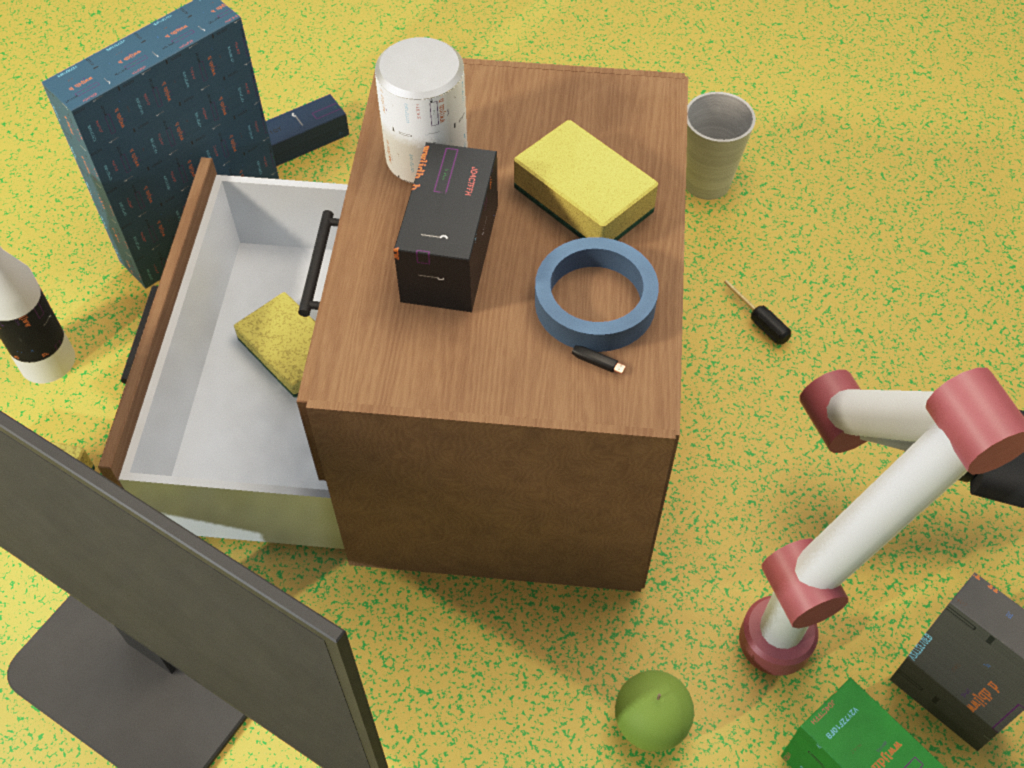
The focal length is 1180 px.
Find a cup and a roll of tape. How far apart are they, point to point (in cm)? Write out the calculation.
Cup: at (711, 154), depth ~ 135.8 cm
Roll of tape: at (603, 258), depth ~ 99.2 cm
Gap in the image plane ~ 22.0 cm
Depth gap = 135.8 - 99.2 = 36.6 cm
Total distance = sqrt(gap in the image plane**2 + depth gap**2) = sqrt(22.0**2 + 36.6**2) = 42.7 cm
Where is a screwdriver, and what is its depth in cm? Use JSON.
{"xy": [765, 319], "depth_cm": 130.8}
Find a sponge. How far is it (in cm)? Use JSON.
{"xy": [278, 339], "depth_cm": 127.3}
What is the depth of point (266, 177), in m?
1.38
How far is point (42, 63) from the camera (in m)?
1.57
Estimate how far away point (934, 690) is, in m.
1.05
